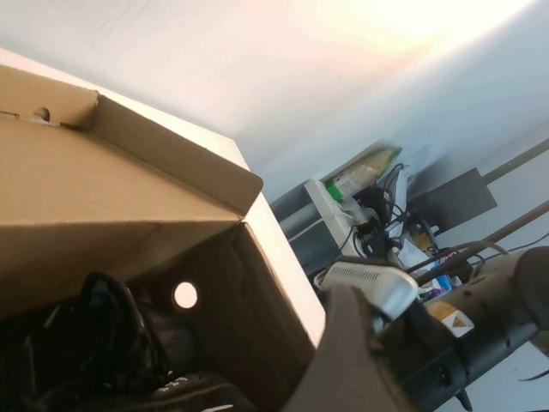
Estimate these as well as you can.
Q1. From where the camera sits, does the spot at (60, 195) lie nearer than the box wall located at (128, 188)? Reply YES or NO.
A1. YES.

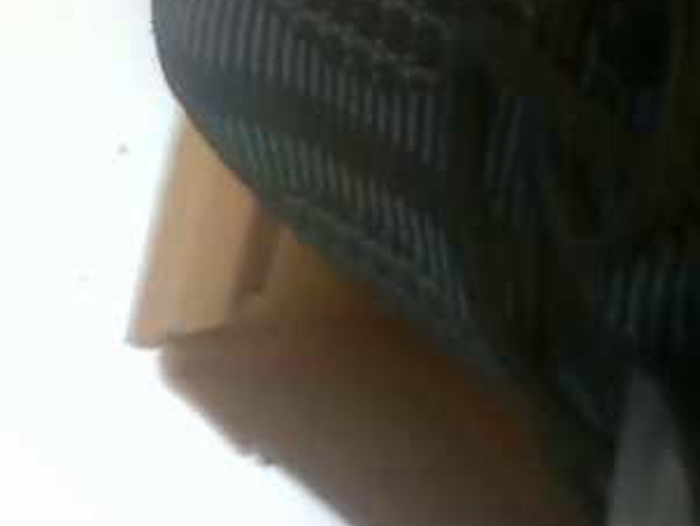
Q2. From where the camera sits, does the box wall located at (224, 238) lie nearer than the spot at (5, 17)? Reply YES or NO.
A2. YES.

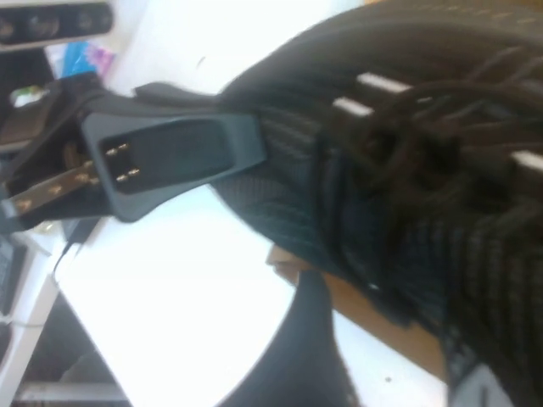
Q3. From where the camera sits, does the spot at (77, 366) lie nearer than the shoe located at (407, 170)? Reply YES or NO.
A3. NO.

